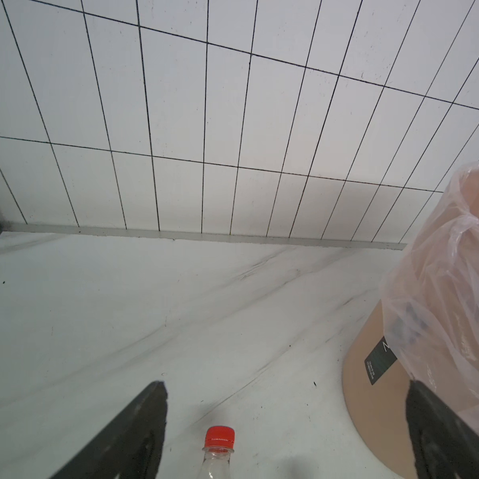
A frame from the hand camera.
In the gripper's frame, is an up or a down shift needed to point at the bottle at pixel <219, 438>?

down

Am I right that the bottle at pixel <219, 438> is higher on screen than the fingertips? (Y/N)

N

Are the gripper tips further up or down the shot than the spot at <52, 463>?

up

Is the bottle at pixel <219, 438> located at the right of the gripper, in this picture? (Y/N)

N

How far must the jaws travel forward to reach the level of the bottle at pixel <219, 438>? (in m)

0.092 m

